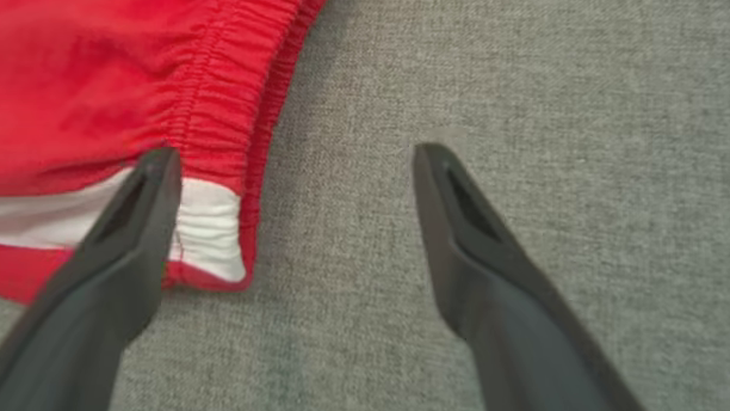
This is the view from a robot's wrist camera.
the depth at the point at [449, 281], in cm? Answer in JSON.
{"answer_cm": 9.2}
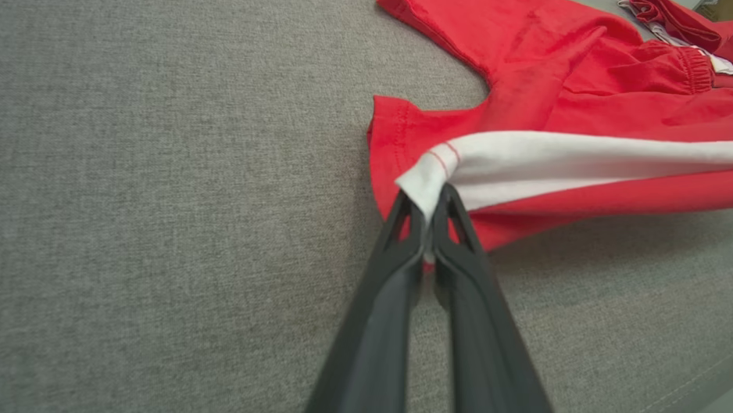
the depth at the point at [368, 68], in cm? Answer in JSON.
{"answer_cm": 20.6}
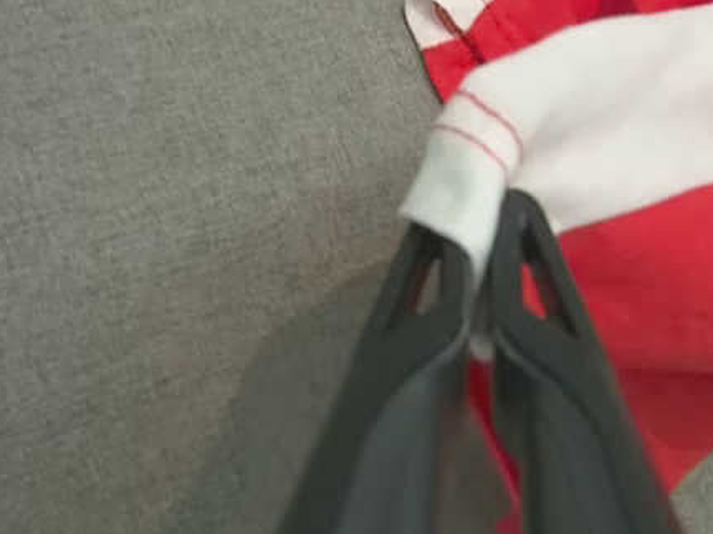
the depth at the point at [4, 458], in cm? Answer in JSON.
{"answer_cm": 16.4}
